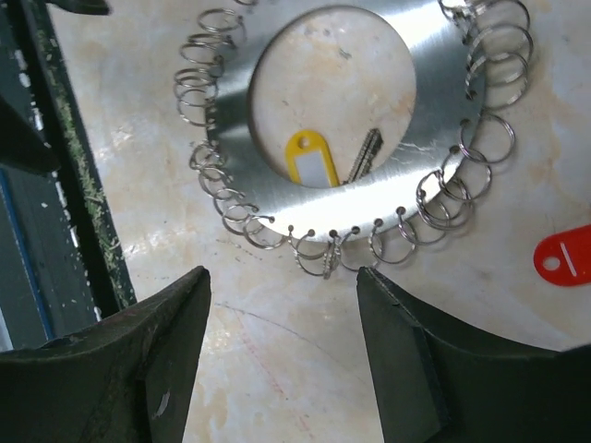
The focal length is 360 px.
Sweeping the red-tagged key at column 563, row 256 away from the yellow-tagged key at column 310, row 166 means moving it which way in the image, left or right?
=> Right.
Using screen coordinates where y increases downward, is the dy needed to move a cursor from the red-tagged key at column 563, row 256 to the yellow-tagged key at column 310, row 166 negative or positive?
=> Negative.
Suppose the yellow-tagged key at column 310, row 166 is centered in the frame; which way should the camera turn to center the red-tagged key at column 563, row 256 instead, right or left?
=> Right.
